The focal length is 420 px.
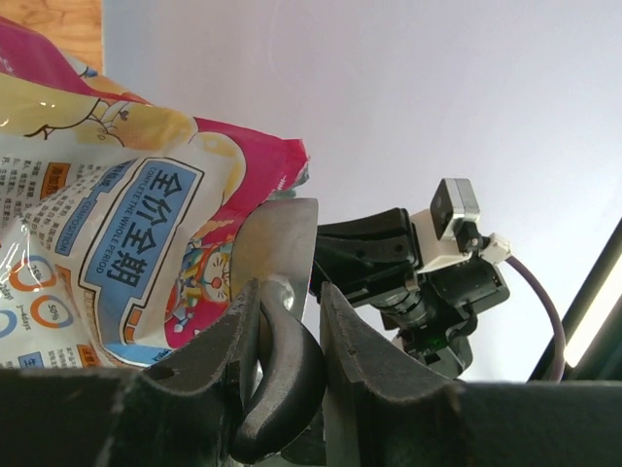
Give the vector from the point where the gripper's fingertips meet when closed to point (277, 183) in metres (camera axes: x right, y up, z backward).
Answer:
(-0.012, 0.047, -0.085)

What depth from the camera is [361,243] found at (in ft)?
1.185

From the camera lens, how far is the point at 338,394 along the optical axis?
0.087 m

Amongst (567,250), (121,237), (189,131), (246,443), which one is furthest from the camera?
(567,250)

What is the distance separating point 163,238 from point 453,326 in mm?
319

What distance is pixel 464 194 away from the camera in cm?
34.6

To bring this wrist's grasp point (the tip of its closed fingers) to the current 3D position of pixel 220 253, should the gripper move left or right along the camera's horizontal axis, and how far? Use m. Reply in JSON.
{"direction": "left", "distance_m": 0.040}

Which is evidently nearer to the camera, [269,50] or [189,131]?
[189,131]

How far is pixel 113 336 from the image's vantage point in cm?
21.1

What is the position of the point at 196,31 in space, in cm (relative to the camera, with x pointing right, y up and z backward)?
(-18.3, 32.2, -66.4)

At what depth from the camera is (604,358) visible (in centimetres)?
89.6

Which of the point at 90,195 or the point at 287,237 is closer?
the point at 287,237

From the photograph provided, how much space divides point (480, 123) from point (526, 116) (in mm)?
75

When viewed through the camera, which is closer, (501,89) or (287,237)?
(287,237)

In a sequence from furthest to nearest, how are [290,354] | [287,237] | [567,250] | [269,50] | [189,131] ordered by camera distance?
[567,250] > [269,50] > [189,131] > [287,237] > [290,354]

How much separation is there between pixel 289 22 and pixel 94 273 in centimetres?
58.0

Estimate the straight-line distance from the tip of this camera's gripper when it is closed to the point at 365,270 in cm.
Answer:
22.0

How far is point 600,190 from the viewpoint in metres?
0.779

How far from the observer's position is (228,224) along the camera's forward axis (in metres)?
0.221

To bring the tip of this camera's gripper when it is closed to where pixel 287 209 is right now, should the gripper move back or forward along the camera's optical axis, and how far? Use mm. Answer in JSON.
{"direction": "forward", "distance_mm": 39}

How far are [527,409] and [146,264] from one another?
19.8 cm

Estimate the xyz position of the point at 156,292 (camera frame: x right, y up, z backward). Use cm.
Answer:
(-7.8, -3.0, -20.9)

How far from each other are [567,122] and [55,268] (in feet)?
2.601

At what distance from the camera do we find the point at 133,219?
0.209 m

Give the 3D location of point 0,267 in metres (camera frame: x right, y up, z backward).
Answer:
(-0.159, -0.017, -0.207)

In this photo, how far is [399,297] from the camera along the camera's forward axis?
0.392 metres
